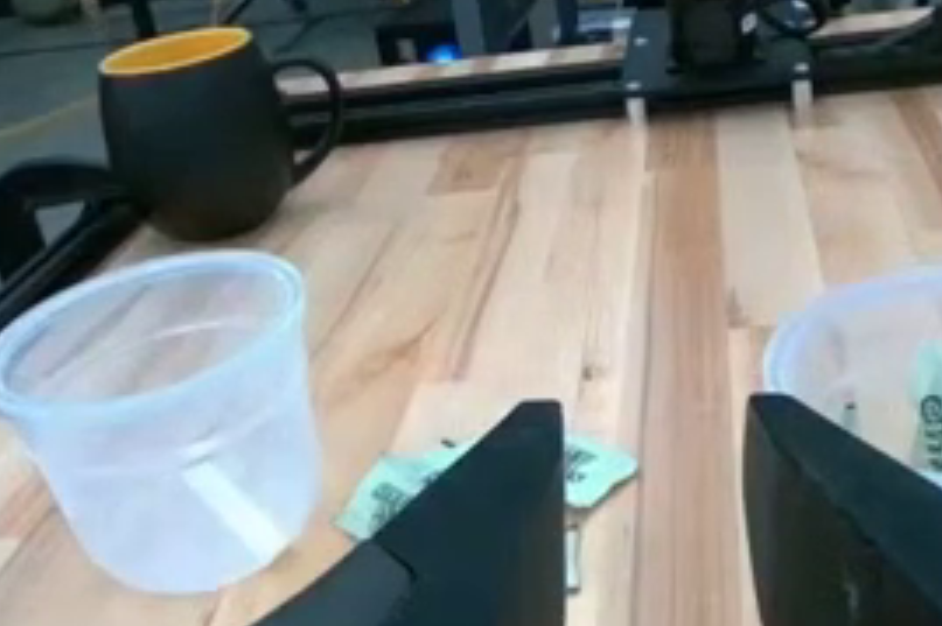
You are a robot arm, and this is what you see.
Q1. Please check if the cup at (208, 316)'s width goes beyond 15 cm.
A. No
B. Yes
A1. A

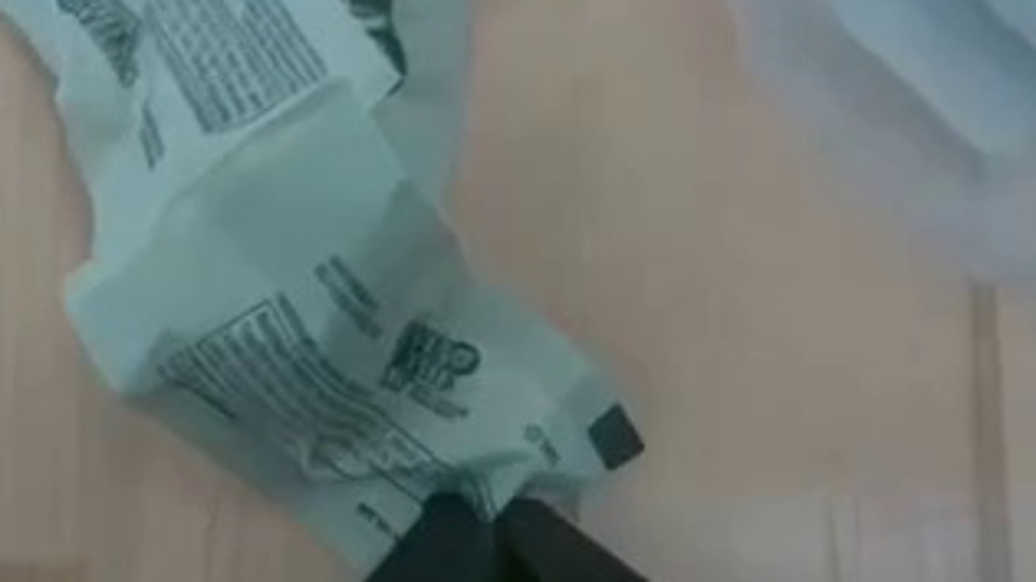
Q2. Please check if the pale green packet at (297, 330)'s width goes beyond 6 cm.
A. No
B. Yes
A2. A

